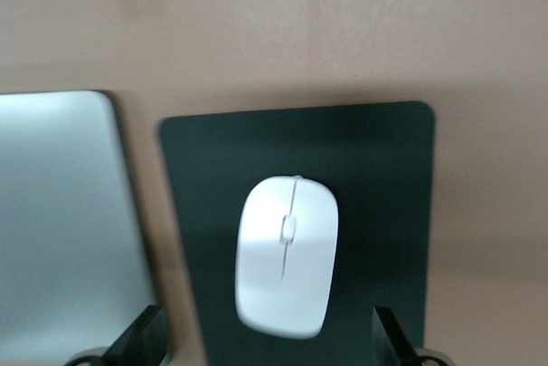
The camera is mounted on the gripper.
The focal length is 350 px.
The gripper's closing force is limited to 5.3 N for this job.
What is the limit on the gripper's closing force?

The closing force is limited to 5.3 N.

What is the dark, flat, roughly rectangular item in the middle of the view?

A mouse pad

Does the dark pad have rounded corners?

Yes, it does.

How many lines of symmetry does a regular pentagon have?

Five lines

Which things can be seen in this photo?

A computer mouse, a mouse pad, part of a flat silvery-grey object, and two black gripper fingers are on or above a tan surface.

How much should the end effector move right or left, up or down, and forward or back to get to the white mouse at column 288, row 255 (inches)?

0.3 in right; 0.5 in up; 2.2 in forward.

